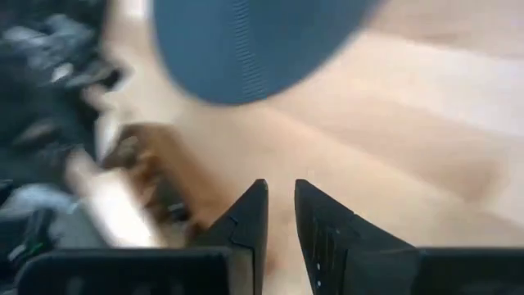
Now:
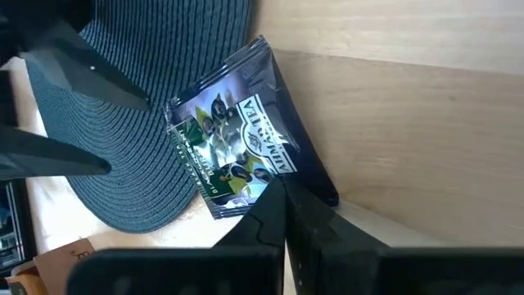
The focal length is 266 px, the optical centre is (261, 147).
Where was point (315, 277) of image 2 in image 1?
on the gripper
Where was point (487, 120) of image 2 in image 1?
out of view
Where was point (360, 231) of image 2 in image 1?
on the gripper
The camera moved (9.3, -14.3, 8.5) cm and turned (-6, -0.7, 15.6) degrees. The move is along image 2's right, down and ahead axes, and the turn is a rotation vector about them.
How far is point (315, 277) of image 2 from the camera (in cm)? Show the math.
In image 1: it moves with the camera, so can't triangulate
Estimated depth ≈ 6.5 cm
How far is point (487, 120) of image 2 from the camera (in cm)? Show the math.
In image 1: out of view, so can't triangulate
Estimated depth ≈ 6.9 cm
